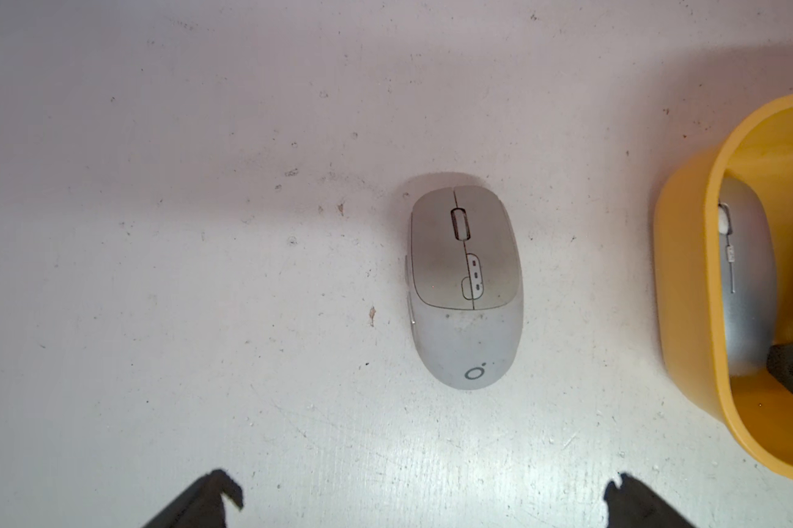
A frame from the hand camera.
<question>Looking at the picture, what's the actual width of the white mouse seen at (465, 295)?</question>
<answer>About 6.0 centimeters across.</answer>
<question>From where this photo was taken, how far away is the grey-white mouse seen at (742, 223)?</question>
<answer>I'd estimate 22.6 centimeters.</answer>
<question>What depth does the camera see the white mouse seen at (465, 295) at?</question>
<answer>Somewhere near 21.2 centimeters.</answer>
